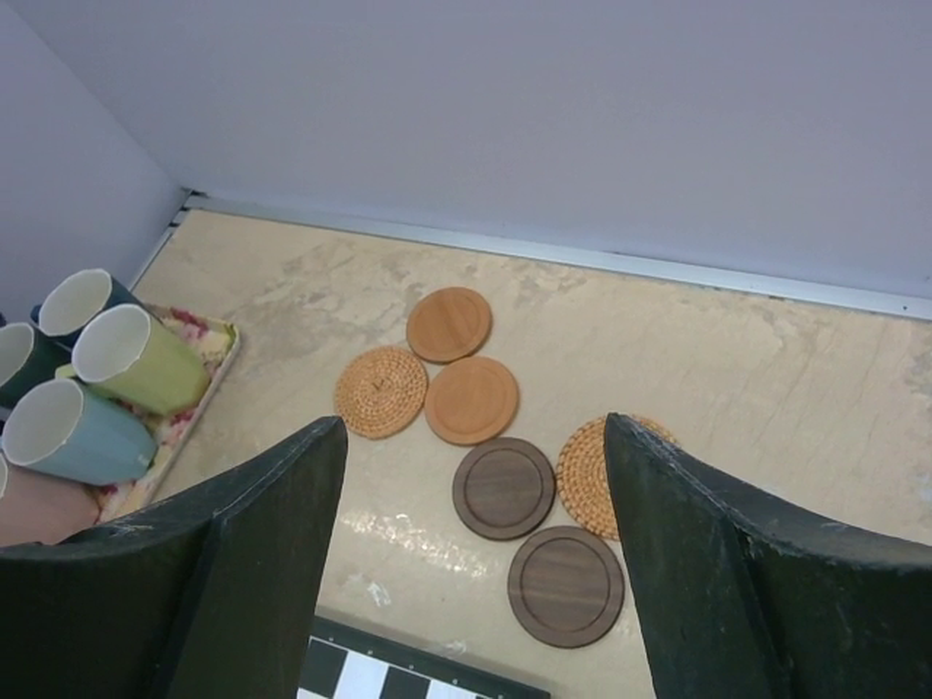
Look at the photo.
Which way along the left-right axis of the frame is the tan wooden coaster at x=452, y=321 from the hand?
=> Left.
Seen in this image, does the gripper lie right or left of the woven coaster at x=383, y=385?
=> Right.
